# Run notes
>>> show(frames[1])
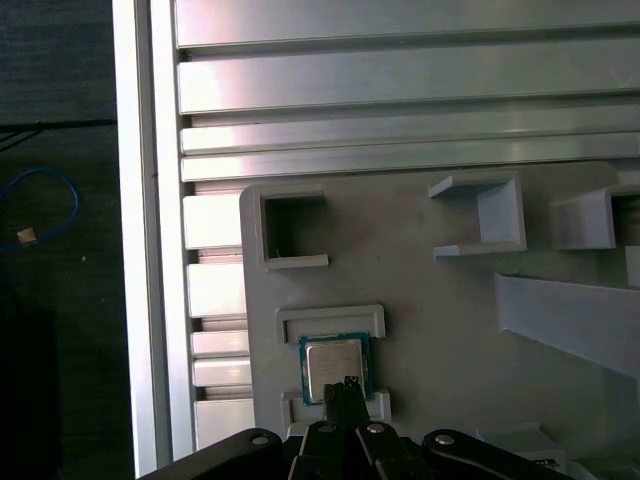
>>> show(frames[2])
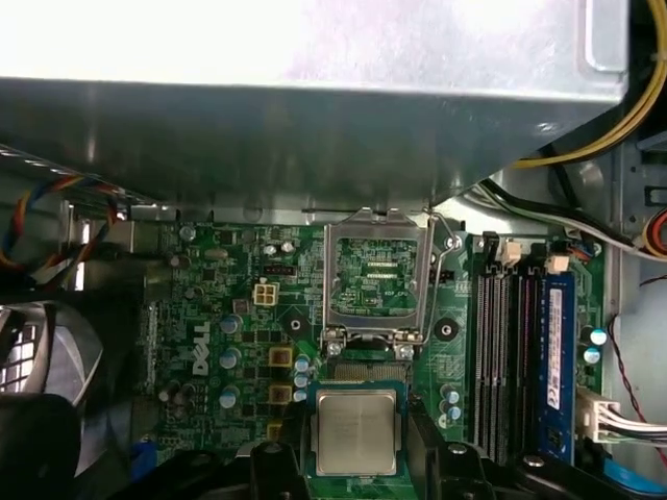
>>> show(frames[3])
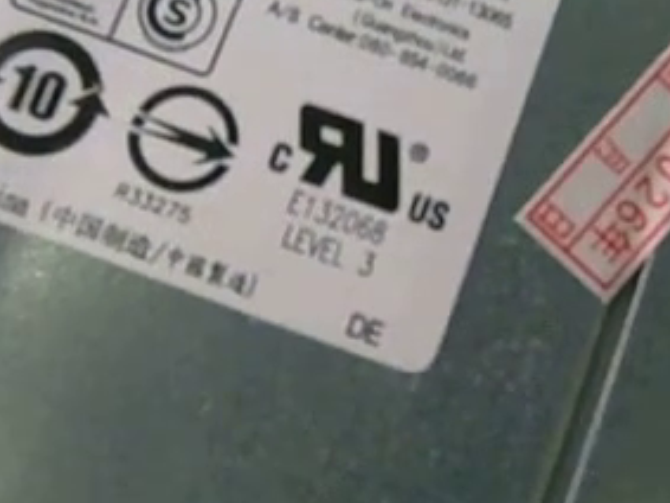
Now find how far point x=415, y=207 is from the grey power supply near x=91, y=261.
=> 1.8 centimetres.
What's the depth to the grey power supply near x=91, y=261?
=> 5.0 centimetres.
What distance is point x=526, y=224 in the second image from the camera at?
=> 21.3 centimetres.
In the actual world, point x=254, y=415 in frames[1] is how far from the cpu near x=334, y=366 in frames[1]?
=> 5.9 centimetres.
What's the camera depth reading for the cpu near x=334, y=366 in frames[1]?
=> 20.8 centimetres.
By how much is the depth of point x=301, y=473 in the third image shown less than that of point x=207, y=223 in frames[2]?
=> 15.8 centimetres.
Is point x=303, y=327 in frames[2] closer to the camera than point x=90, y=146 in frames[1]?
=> Yep.
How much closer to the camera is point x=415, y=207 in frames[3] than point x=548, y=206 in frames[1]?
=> 17.4 centimetres.
